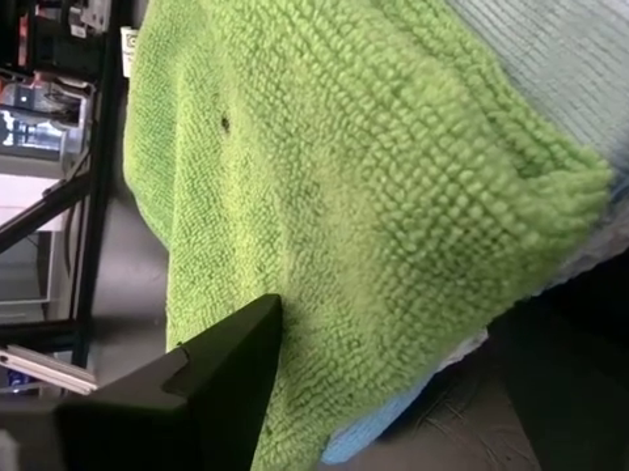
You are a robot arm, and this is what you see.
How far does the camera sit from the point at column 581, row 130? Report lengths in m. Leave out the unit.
0.067

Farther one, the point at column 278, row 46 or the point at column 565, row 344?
point at column 278, row 46

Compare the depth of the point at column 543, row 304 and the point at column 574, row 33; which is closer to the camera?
point at column 574, row 33

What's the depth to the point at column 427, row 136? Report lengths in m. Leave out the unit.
0.073

